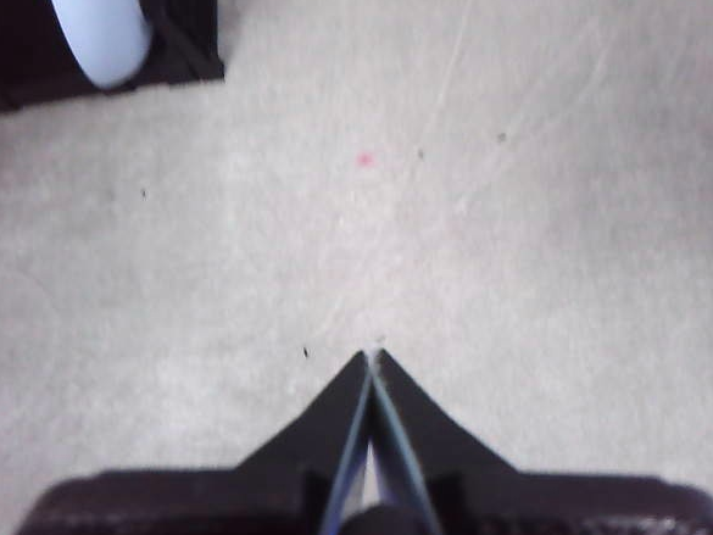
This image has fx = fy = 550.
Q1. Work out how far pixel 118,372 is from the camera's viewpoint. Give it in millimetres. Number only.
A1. 378

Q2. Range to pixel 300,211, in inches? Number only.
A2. 15

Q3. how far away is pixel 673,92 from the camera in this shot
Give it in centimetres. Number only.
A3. 34

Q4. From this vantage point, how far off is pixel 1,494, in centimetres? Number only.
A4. 38

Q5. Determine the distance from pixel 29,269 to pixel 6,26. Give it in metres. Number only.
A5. 0.19

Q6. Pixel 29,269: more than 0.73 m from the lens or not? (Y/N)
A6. N

